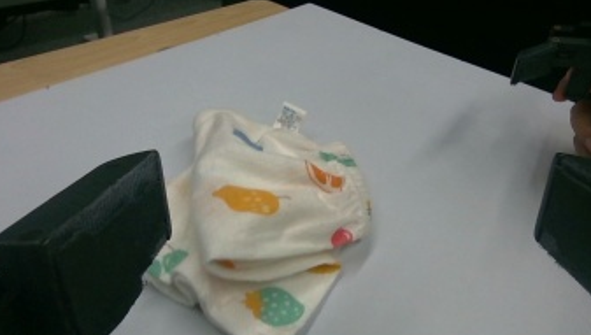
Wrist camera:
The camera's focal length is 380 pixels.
| 3D distance between the cloth at <269, 221> and point <374, 241> | 3.5 inches |
| the cloth at <269, 221> depth (from camera) | 7.8 inches |
| sensor-to-point <202, 283> distance | 7.6 inches |
| lens-to-point <106, 218> distance | 2.8 inches |
| lens-to-point <374, 241> distance | 9.9 inches |
